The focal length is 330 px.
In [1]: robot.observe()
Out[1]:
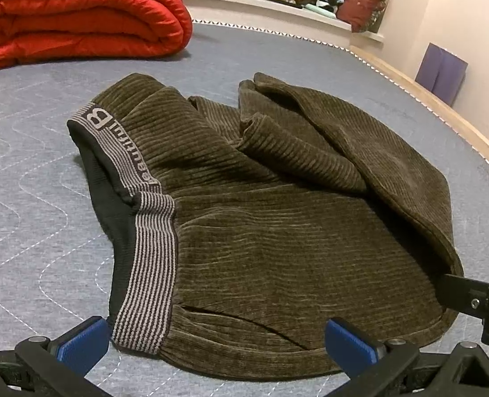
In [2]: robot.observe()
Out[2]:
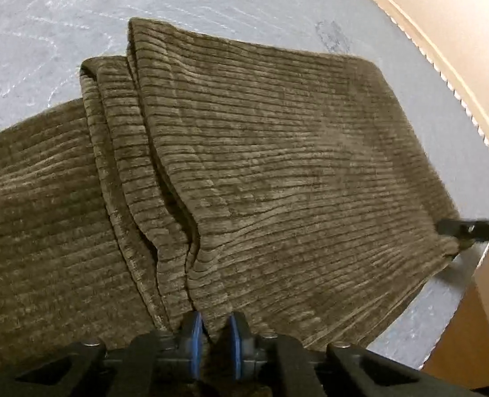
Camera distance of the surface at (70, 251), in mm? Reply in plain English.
Roughly 136 mm from the viewpoint.
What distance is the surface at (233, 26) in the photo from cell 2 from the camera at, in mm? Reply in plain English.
I'd estimate 340 mm.
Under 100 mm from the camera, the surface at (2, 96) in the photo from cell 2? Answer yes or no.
no
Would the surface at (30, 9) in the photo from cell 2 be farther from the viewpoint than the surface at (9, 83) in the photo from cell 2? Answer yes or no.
yes
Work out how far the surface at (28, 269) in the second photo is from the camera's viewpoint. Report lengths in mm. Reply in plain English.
Around 122 mm.
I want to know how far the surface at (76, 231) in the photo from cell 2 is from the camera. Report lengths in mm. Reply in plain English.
Looks like 141 mm.
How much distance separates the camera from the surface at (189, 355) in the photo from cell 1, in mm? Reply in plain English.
It's about 214 mm away.
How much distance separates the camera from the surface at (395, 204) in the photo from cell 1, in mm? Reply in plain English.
373 mm.
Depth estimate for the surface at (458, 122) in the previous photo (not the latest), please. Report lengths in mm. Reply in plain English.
910 mm or so.
